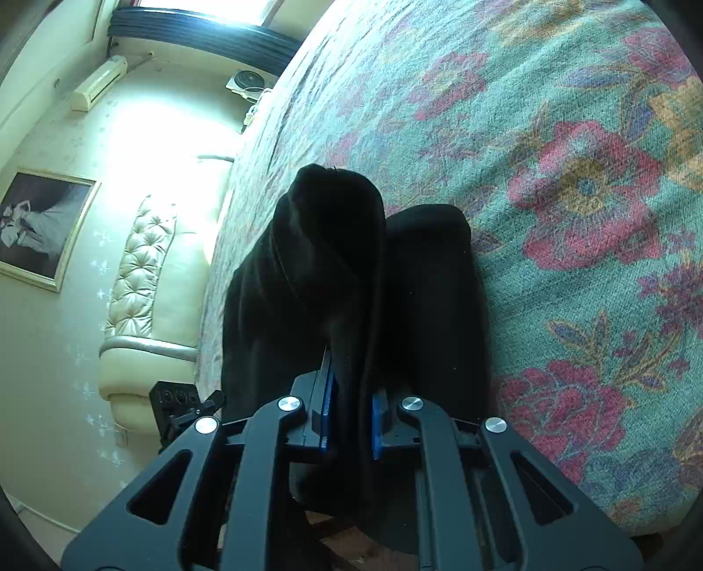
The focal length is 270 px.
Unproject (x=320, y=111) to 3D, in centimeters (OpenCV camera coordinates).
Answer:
(-5.5, -28.7, 38.8)

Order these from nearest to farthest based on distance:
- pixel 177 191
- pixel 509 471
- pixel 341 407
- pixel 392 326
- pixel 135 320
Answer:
pixel 509 471
pixel 341 407
pixel 392 326
pixel 135 320
pixel 177 191

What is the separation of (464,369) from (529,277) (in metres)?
0.05

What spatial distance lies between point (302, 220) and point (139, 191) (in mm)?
1924

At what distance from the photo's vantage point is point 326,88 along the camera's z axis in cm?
40.4

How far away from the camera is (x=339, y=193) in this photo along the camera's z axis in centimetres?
11.1

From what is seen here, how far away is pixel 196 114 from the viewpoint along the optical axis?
6.087 feet

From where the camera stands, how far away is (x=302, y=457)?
66 mm

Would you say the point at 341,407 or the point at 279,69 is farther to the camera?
the point at 279,69

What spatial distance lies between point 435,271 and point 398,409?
59 millimetres

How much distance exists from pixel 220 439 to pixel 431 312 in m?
0.09

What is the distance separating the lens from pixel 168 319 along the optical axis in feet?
3.71

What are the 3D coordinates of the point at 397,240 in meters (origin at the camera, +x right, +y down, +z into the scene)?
(0.020, -0.019, 0.119)

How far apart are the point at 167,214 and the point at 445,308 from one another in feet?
5.61

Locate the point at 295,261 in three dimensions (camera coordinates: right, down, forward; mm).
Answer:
(-26, -10, 121)

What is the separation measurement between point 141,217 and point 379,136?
1.70 m

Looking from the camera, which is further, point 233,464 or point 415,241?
point 415,241

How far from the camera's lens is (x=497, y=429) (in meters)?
0.06

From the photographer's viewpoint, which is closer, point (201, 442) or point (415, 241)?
point (201, 442)

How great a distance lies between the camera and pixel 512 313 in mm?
104

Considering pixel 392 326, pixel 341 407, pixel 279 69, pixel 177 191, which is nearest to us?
pixel 341 407

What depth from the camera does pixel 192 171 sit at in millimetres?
1439

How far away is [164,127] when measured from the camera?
5.302 ft
